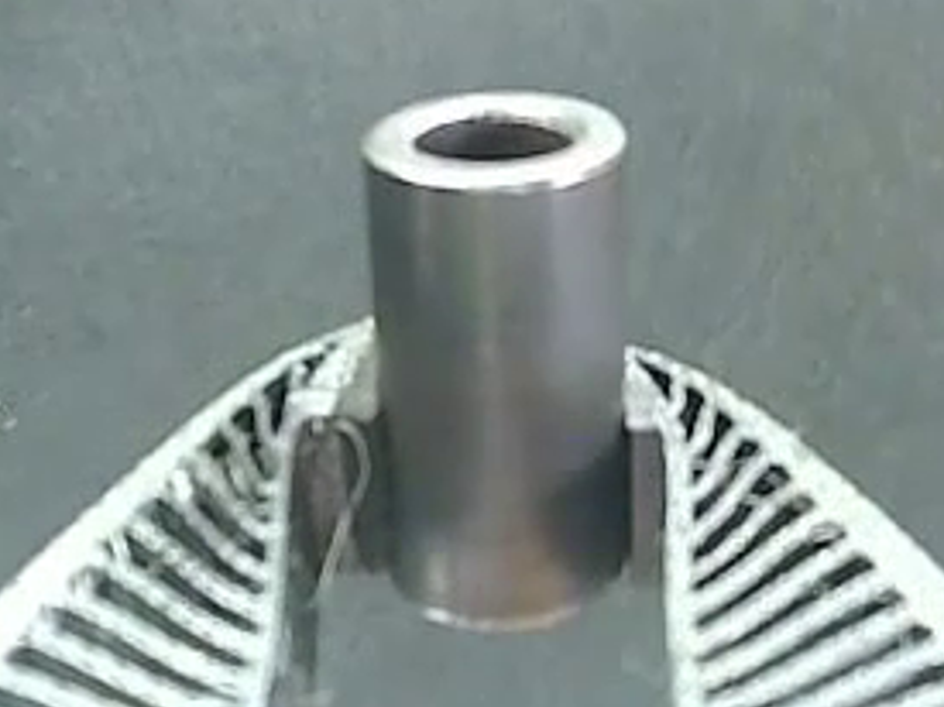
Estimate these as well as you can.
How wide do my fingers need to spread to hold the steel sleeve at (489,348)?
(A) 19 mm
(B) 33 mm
A

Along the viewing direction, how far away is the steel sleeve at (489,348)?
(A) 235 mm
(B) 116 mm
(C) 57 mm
B

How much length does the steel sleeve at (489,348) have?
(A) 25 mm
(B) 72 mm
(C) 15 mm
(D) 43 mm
D

